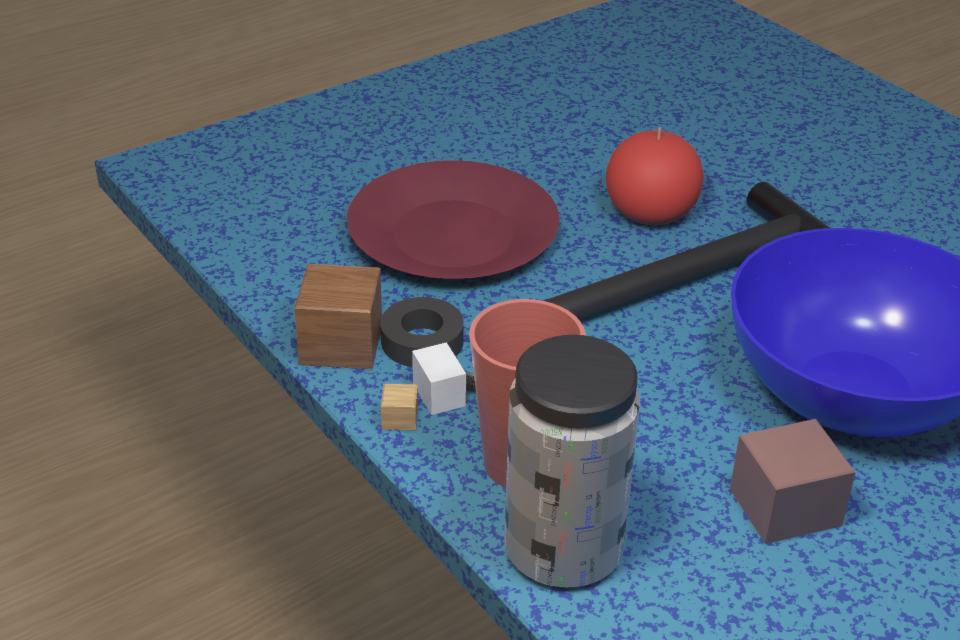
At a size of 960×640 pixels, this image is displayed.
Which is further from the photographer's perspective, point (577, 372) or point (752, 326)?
point (752, 326)

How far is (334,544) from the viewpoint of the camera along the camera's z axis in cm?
172.0

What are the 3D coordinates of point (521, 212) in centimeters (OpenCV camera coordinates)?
(3.5, -9.1, 118.1)

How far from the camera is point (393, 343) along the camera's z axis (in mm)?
1027

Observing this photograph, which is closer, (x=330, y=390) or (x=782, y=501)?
(x=782, y=501)

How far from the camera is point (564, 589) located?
0.864 m

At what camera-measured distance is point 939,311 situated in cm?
103.4

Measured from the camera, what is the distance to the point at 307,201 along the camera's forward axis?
1207 millimetres

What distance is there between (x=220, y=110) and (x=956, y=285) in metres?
1.788

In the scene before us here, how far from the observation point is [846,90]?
4.529 ft

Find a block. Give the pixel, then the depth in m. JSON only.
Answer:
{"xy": [439, 378], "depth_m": 0.976}

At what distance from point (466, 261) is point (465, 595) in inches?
25.43

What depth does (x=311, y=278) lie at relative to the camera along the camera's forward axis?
1025 mm

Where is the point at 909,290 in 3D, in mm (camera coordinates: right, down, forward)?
(323, -22, 1048)

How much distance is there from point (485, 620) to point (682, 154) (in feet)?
2.316

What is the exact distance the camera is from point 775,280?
41.11 inches

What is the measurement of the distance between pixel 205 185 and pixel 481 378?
1.473 feet
